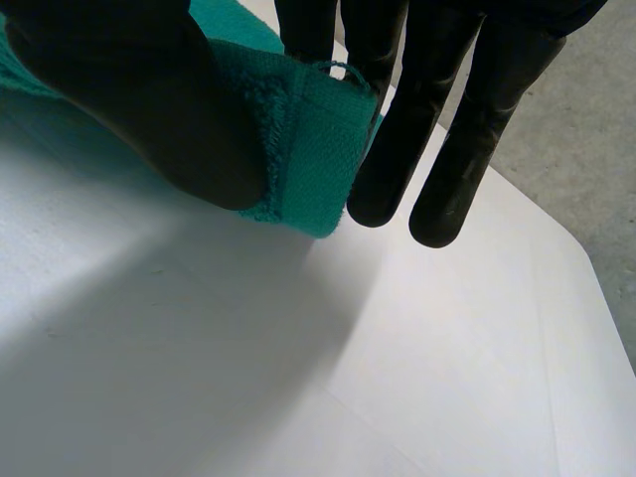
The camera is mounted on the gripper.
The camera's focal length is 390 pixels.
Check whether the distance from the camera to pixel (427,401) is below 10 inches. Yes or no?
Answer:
yes
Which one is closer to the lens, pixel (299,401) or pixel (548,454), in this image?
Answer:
pixel (299,401)
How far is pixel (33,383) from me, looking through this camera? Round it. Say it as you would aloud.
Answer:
four inches
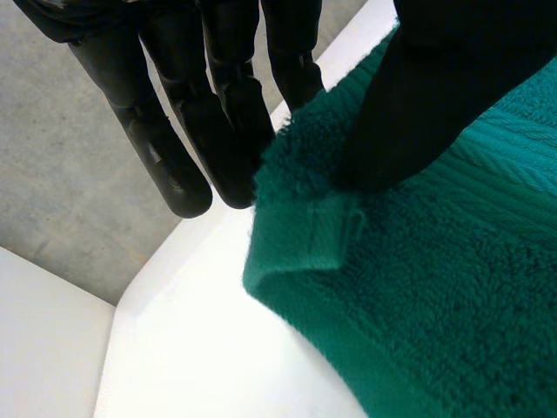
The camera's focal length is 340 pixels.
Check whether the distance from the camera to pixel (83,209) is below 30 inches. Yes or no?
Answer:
yes
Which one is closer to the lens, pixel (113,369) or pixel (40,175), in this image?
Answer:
pixel (113,369)
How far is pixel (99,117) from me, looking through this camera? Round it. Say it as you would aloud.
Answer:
nineteen inches
